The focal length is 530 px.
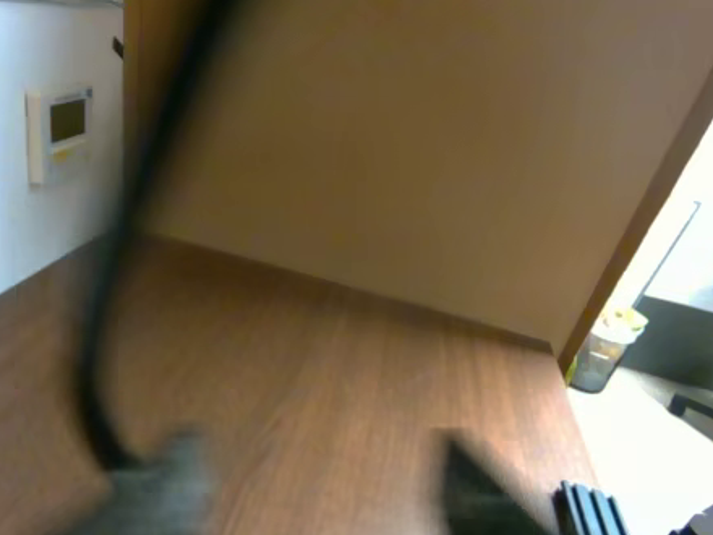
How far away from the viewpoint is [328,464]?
56.9 centimetres

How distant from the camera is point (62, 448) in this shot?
1.653 ft

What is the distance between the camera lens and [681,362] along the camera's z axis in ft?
8.82

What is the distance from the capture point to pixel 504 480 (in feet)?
2.00

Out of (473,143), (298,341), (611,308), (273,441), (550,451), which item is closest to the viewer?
(273,441)

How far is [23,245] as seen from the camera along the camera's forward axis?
72.3 centimetres

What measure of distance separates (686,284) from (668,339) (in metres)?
0.31

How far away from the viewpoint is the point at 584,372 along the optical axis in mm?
2472

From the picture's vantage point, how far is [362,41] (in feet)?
2.57

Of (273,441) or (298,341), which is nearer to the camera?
(273,441)

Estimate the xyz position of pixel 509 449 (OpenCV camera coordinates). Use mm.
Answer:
(188, 225, 659)

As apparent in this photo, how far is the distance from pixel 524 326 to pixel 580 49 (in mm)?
447

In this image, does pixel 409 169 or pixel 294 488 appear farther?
pixel 409 169

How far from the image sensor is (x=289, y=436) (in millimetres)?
590

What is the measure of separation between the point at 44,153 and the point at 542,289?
79.0 cm

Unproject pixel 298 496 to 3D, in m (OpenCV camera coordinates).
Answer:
(-0.058, 0.229, 0.521)

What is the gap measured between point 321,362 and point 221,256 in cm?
32.9

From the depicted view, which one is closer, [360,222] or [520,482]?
[520,482]

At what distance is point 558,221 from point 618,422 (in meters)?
1.85

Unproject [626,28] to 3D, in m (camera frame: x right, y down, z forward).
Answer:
(0.359, -0.319, 0.717)

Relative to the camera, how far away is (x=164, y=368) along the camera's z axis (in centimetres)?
64.5

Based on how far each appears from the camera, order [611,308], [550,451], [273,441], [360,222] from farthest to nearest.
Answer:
[611,308]
[360,222]
[550,451]
[273,441]

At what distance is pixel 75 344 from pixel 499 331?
666 mm
